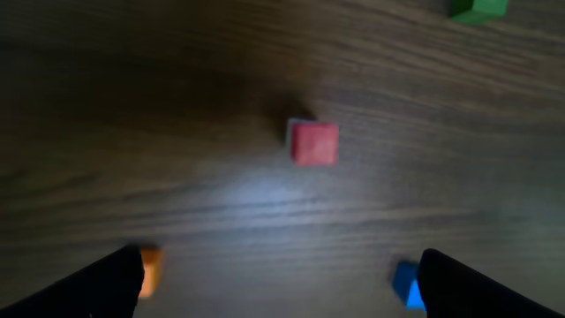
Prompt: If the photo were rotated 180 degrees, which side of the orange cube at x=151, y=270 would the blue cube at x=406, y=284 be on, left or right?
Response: left

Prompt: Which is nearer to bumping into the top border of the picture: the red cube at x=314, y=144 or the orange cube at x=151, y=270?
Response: the red cube

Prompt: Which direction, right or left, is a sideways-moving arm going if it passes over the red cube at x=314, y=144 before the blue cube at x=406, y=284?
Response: right

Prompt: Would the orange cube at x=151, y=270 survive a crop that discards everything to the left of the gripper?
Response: no

